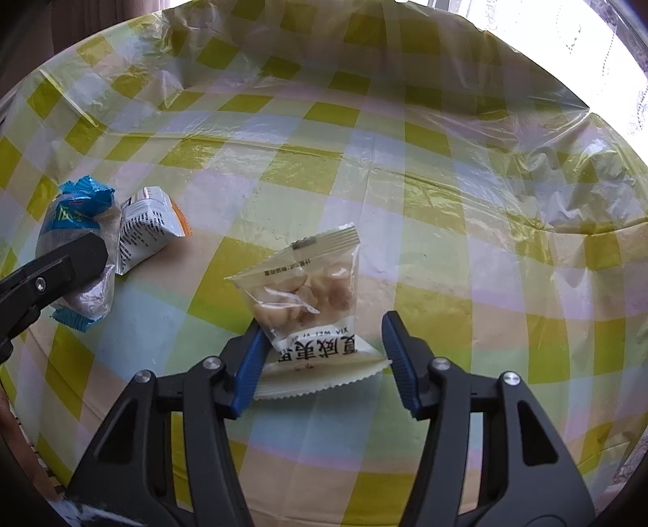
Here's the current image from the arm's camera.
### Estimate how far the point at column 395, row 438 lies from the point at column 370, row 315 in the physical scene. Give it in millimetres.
71 mm

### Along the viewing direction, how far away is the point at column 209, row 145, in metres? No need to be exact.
0.21 m

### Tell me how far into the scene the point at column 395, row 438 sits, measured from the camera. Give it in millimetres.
97 mm

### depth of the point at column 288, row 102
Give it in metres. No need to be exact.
0.27 m

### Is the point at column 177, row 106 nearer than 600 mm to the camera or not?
yes

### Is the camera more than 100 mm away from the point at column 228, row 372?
no

